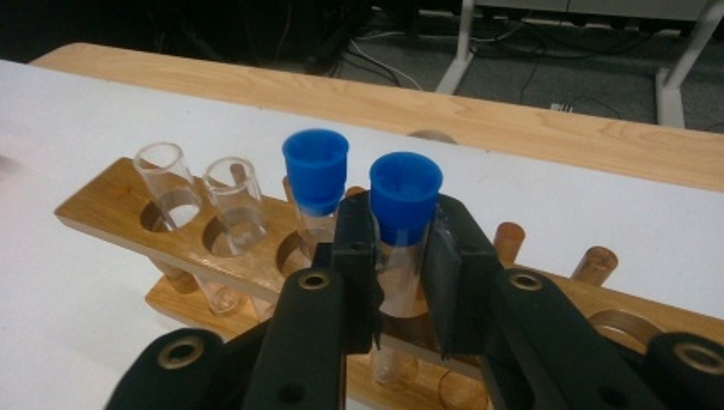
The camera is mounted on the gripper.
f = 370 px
What's the camera's distance to the rack near (110, 212)? Answer unknown if you can't see it. -> It's 5.5 inches away.
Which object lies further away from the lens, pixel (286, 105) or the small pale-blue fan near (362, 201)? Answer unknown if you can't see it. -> unknown
